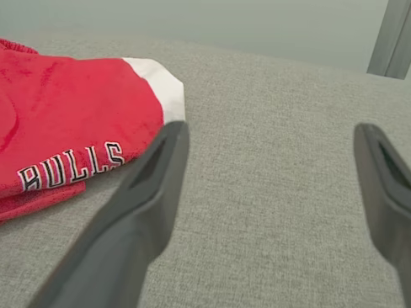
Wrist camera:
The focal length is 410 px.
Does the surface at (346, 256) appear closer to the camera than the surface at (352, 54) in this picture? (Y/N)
Y
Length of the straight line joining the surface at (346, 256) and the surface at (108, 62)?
approx 23.7 cm
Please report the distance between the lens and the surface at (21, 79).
Roughly 31.5 cm from the viewpoint.
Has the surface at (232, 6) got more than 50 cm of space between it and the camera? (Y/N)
Y
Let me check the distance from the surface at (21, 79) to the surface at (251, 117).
I'd say 17.8 cm.
